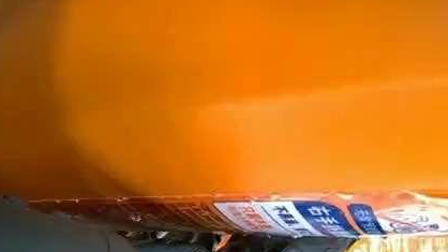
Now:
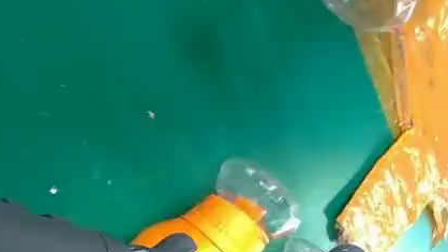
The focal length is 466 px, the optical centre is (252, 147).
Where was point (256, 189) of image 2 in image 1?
moved
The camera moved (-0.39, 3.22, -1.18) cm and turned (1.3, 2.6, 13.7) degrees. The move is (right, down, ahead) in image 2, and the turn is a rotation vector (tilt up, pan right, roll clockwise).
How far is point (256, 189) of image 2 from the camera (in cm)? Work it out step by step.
Same point in image 1: it moved, so can't triangulate
Depth ≈ 28.9 cm
